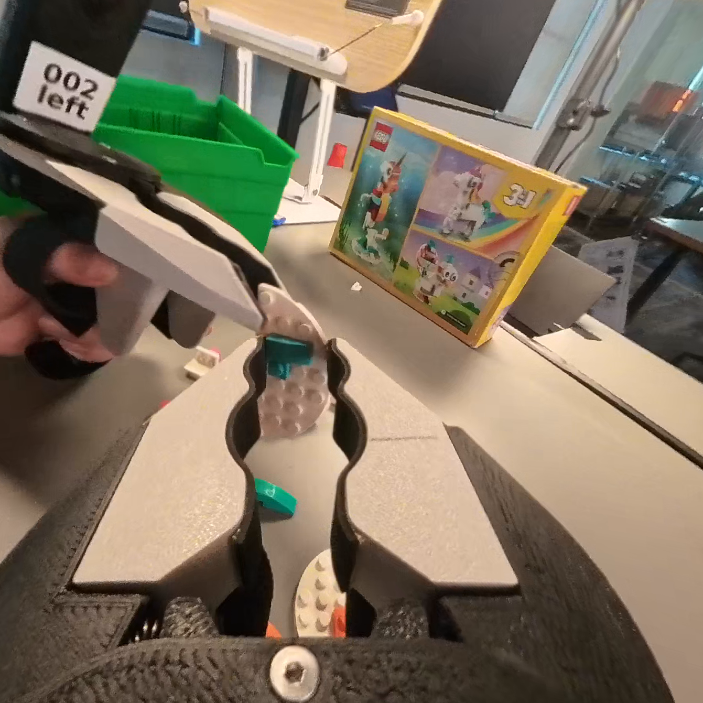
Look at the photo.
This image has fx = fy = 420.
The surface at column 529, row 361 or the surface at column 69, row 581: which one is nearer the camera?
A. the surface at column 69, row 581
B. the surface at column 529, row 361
A. the surface at column 69, row 581
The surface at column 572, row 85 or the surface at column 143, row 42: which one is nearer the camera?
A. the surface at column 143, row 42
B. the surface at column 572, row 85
A. the surface at column 143, row 42
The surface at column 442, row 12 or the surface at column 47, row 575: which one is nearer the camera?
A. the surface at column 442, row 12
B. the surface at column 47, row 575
B. the surface at column 47, row 575
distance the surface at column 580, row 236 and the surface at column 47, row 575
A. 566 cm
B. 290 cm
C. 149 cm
A. 566 cm
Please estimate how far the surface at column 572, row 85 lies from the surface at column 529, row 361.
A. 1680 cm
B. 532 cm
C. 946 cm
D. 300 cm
B. 532 cm
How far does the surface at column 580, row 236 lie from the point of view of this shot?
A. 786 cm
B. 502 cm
B. 502 cm
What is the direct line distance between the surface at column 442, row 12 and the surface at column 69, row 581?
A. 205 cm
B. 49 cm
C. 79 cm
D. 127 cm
A. 205 cm
